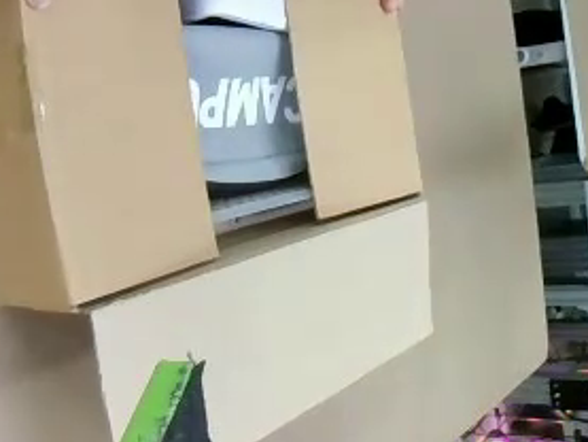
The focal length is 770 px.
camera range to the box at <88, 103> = 40.8 centimetres
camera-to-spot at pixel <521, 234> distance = 102.6 centimetres
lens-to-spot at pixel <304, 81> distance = 54.8 centimetres
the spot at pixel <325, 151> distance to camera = 56.0 centimetres
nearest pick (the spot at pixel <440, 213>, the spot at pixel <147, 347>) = The spot at pixel <147, 347>
